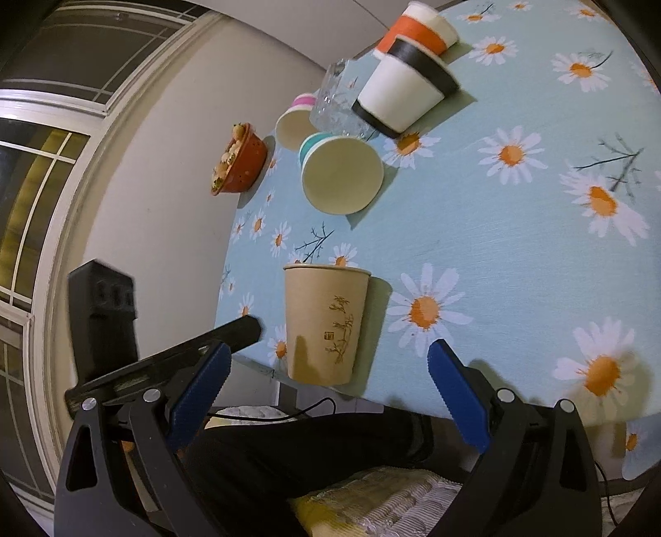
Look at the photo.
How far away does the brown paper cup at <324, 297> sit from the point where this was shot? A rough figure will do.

18 cm.

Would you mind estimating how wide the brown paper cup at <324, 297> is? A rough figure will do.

6 cm.

